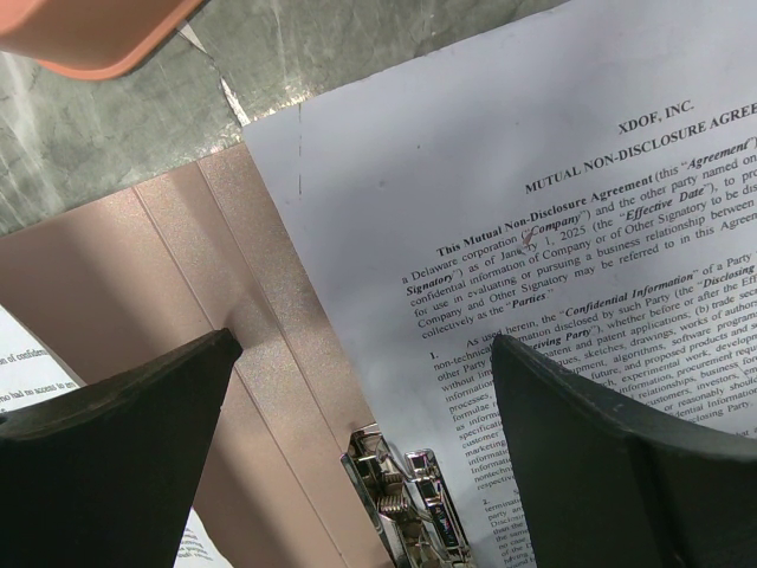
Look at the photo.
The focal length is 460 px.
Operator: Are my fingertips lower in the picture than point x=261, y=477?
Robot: no
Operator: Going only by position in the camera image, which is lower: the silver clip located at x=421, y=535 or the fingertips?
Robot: the silver clip located at x=421, y=535
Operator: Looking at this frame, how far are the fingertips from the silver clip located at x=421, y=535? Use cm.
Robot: 8.7 centimetres
